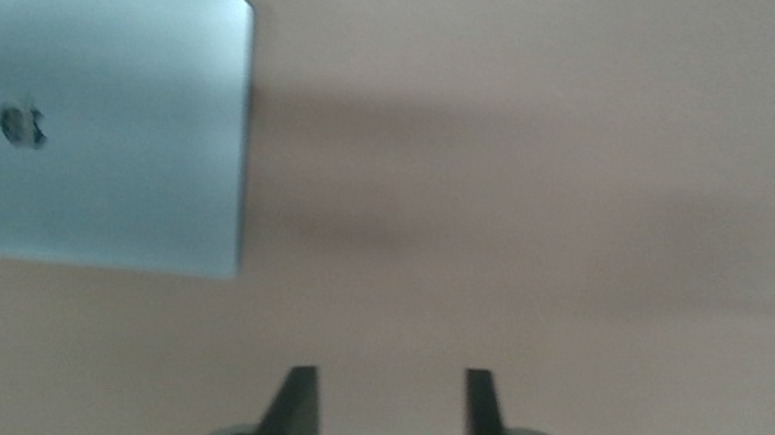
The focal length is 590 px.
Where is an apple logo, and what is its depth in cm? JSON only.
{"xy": [21, 118], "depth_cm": 40.7}
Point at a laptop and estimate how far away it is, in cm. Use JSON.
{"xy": [98, 85], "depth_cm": 40.5}
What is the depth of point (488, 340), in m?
0.500
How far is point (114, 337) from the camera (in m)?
0.472
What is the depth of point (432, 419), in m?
0.521
